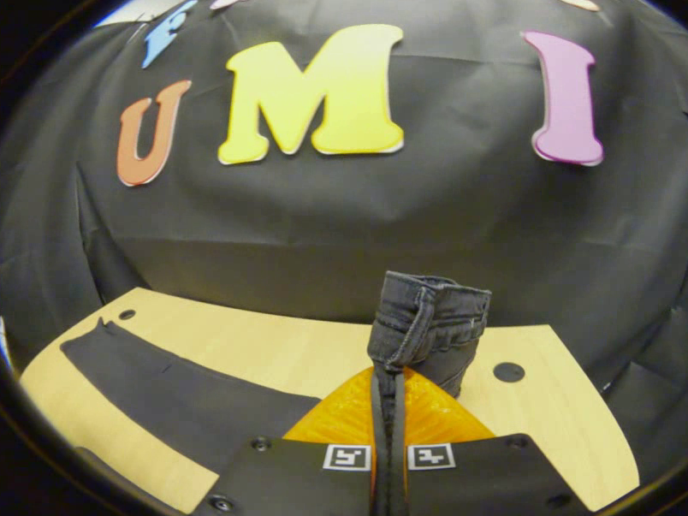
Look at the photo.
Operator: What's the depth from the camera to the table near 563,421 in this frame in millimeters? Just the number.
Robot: 195
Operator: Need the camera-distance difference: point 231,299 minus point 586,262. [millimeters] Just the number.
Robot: 227
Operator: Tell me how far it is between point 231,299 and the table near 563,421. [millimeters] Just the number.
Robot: 673
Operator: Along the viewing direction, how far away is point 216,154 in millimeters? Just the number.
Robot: 473
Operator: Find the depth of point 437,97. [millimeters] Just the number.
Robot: 339
